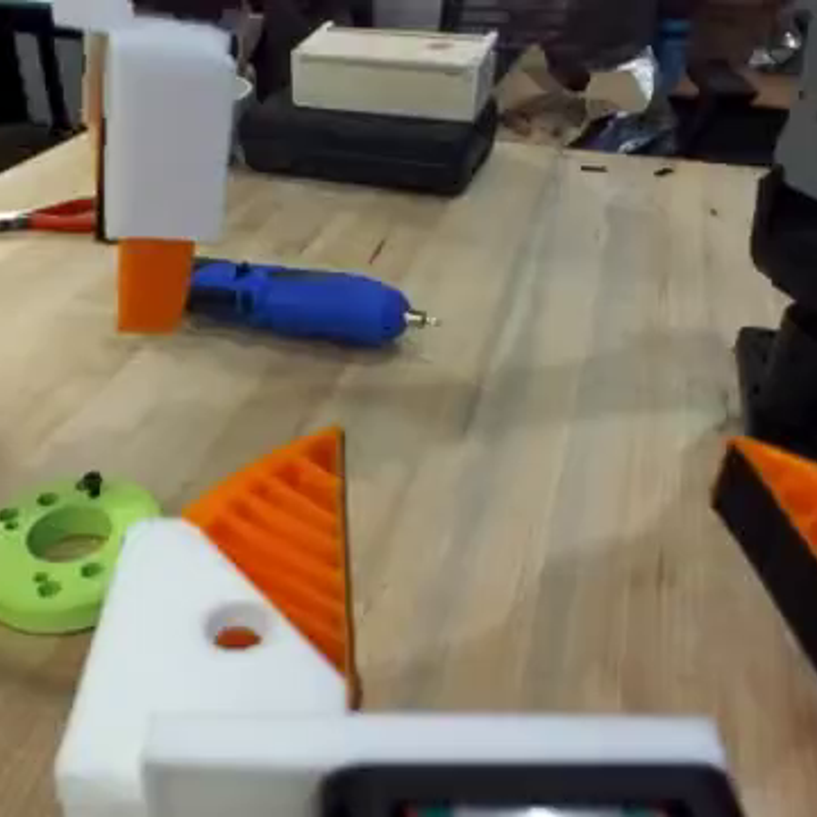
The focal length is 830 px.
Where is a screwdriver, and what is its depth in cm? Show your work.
Location: (316, 305)
Endpoints: (308, 337), (318, 272)
Size in the image = √((318 - 308)² + (337 - 272)²) = 66 px
Physical size ≈ 4.4 cm
Depth = focal length × physical size / size in the image = 830 × 4.4 / 66 = 55.3 cm
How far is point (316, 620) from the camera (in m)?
0.143
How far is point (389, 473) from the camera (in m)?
0.451
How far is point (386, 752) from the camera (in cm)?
10.0
